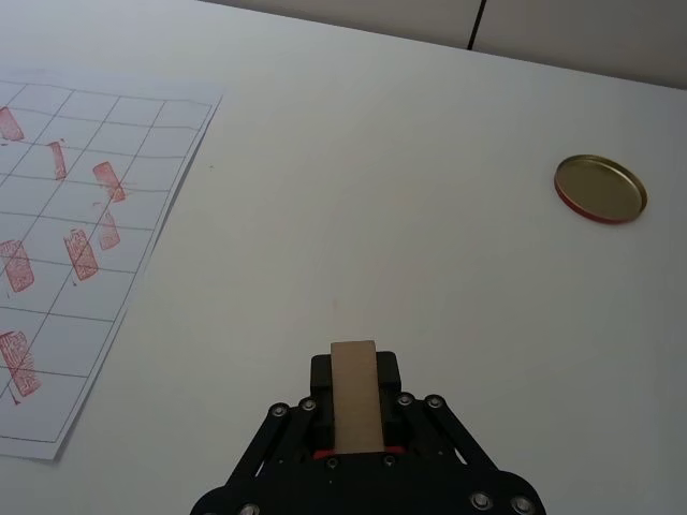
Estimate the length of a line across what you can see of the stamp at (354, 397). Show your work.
Real size ≈ 1.7 cm
Opposite edges: (333, 398), (379, 396)
Size in the image = √((379 - 333)² + (398 - 396)²) = 46 px
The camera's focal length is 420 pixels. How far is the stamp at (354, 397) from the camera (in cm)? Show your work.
Distance = focal length × real size / size in the image = 420 × 1.7 / 46 = 15.5 cm
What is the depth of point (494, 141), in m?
0.336
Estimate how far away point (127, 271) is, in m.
0.259
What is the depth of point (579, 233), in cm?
29.4
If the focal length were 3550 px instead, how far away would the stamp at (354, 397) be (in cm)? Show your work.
Distance = focal length × real size / size in the image = 3550 × 1.7 / 46 = 131.2 cm
